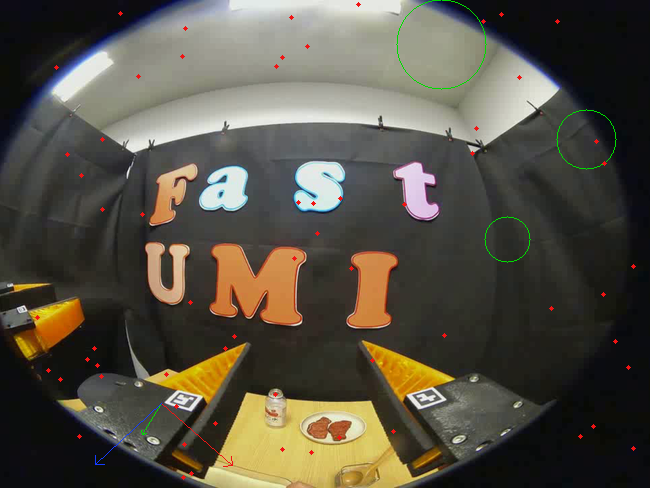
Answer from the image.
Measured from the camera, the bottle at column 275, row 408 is 411 mm away.
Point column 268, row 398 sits 429 mm from the camera.
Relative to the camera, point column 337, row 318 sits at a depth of 723 mm.
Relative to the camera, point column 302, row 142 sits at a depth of 851 mm.
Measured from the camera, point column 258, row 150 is 840 mm away.
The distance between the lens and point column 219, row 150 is 836 mm.
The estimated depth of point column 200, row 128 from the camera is 877 mm.
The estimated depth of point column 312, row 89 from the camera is 1008 mm.
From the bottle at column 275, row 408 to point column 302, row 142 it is 1099 mm.
